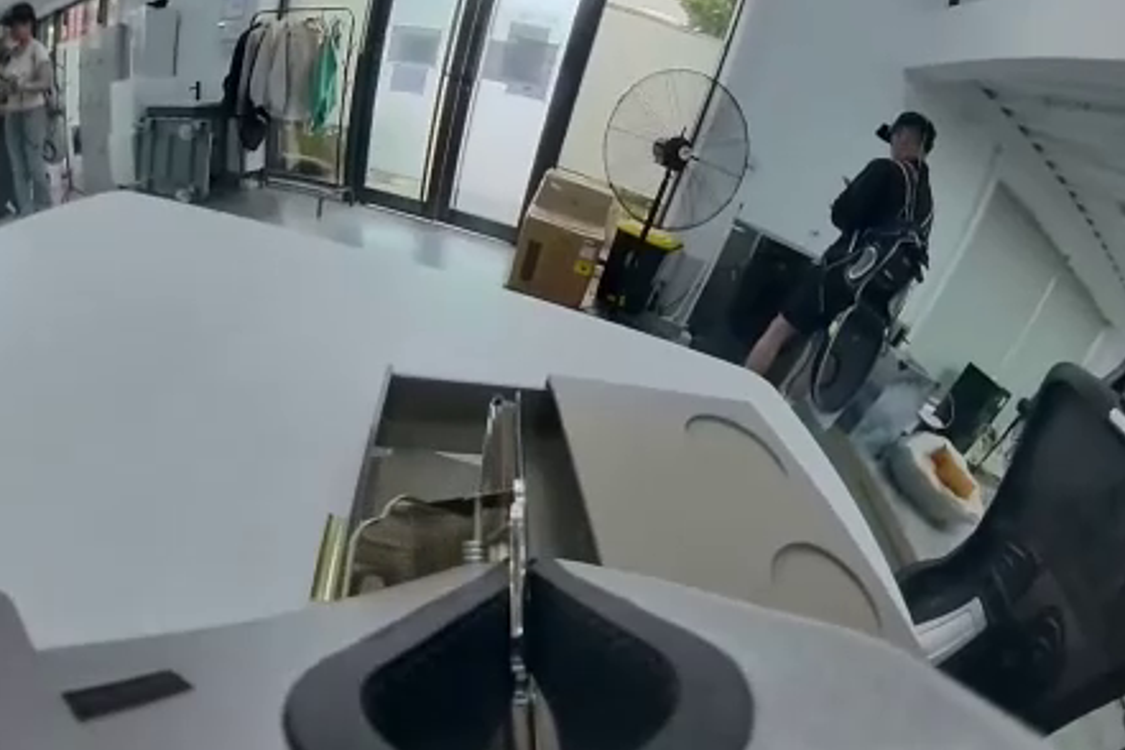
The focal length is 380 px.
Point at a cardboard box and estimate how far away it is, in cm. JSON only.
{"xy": [559, 235], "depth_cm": 213.9}
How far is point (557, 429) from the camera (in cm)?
23.2
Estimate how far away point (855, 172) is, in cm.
193.4
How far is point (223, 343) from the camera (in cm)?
24.6
